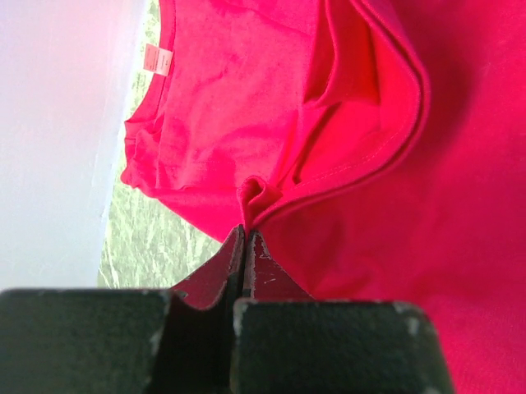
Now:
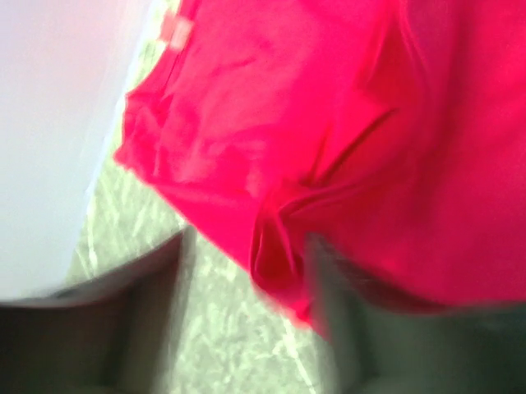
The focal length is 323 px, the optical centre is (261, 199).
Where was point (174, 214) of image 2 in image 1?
[180, 220]
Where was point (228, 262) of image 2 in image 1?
hidden
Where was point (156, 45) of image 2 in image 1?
[145, 76]
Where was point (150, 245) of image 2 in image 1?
[164, 253]
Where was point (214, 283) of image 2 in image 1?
hidden
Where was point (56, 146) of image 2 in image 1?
[70, 177]
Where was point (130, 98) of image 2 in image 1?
[128, 125]
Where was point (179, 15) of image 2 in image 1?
[160, 47]
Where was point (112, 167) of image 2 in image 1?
[121, 188]
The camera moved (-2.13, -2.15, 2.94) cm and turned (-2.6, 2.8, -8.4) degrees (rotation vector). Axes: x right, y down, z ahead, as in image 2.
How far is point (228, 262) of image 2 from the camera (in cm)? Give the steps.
Same point in image 1: hidden, so can't triangulate
Estimated depth ≈ 27.7 cm
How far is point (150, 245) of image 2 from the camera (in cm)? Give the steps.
Same point in image 1: (164, 253)
Lens distortion: small
With the camera's turn undone = (164, 253) rotated by (2.6, -2.8, 8.4) degrees = (141, 223)
Parallax in y = 223 − 245 = -22 px
Pixels from centre = 223 − 199 = 24 px
Depth = (focal length × move down − pixels from centre × move ahead) / parallax = (323 × (-2.15) − 24 × 2.94) / (-22) = (-694.45 − 70.56) / (-22) = -765.01 / (-22) = 34.8 cm
